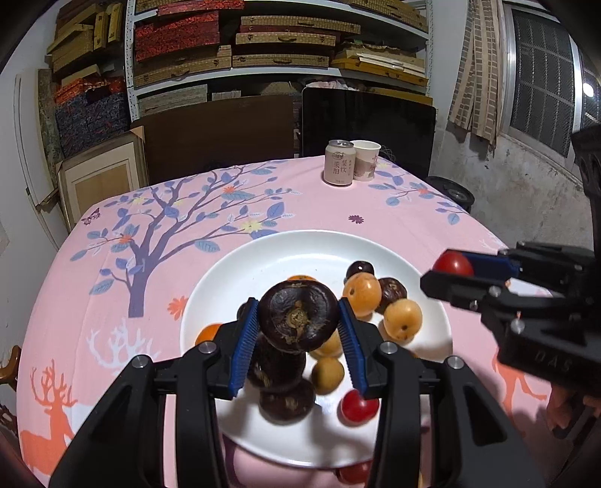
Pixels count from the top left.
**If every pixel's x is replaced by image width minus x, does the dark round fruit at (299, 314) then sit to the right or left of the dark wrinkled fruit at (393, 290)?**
right

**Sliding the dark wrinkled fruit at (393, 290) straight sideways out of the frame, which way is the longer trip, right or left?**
left

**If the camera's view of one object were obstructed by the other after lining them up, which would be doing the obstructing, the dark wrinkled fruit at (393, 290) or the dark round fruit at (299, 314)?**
the dark round fruit

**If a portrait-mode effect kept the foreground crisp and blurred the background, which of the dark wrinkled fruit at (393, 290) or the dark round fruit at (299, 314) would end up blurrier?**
the dark wrinkled fruit

